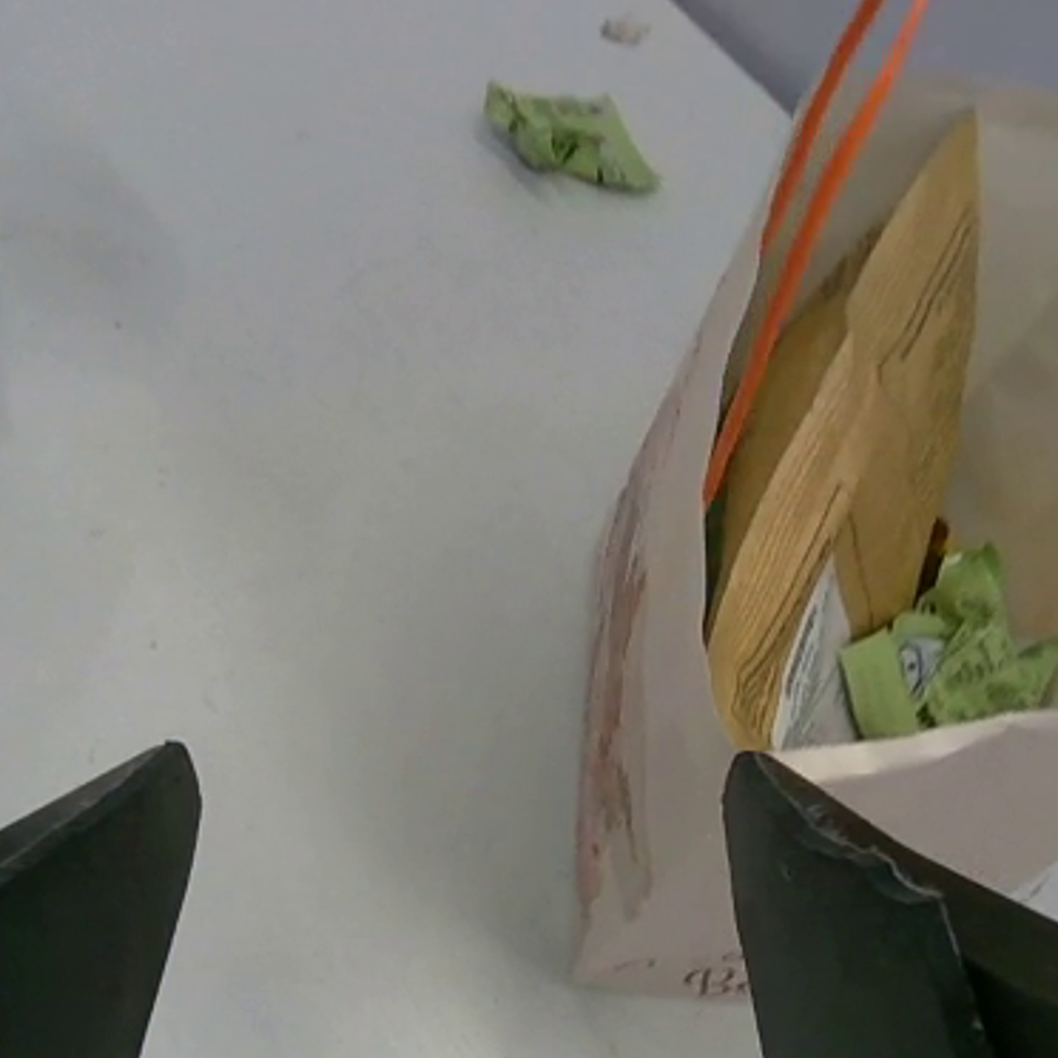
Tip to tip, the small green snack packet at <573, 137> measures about 8.6 cm.
